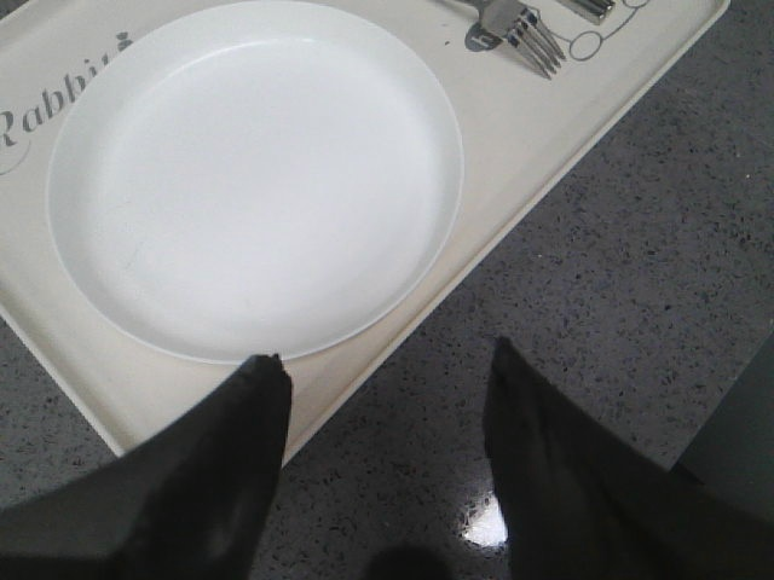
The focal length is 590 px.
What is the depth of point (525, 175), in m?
0.282
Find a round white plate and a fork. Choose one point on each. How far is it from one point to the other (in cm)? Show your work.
Round white plate: at (256, 174), depth: about 28.2 cm
Fork: at (536, 45), depth: about 31.3 cm
Difference across the image: about 15.8 cm
Depth difference = 31.3 - 28.2 = 3.1 cm
Distance = sqrt(difference across the image^2 + depth difference^2) = sqrt(15.8^2 + 3.1^2) = 16.1 cm
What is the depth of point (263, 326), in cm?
25.3
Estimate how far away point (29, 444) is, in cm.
24.1
